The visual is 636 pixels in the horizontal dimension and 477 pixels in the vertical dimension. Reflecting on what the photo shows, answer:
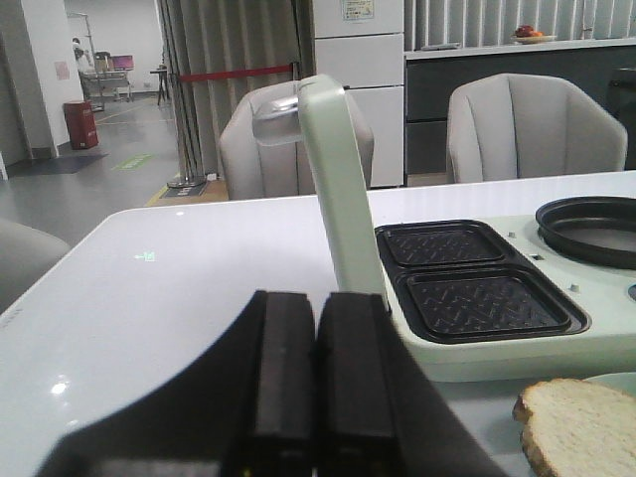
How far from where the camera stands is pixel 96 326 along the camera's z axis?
0.537 meters

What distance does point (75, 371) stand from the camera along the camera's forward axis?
1.509 ft

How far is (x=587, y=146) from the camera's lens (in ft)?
4.417

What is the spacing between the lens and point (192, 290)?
60.5cm

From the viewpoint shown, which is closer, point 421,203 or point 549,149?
point 421,203

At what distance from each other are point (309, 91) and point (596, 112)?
1.275 metres

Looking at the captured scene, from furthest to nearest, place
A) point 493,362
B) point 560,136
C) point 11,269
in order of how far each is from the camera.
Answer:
point 560,136, point 11,269, point 493,362

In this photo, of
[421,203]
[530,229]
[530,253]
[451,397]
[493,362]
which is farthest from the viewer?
[421,203]

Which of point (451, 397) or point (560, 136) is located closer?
point (451, 397)

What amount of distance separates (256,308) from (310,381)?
0.028 metres

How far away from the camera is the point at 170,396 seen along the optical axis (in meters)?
0.074

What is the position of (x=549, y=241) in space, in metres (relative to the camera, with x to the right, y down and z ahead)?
(0.237, 0.026, 0.505)

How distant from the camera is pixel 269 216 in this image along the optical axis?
33.96 inches

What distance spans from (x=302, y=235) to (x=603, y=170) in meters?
0.986

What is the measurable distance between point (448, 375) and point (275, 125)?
22.6 centimetres

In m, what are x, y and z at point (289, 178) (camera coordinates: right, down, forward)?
(-0.101, -0.132, 1.683)

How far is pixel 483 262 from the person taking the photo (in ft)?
1.601

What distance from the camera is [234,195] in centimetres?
158.5

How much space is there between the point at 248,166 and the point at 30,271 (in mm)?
917

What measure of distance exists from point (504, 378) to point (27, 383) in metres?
0.414

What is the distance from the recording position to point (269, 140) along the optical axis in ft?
1.201

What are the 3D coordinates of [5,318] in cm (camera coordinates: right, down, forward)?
(-36.1, 11.8, 56.6)

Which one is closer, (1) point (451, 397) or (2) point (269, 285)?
(1) point (451, 397)
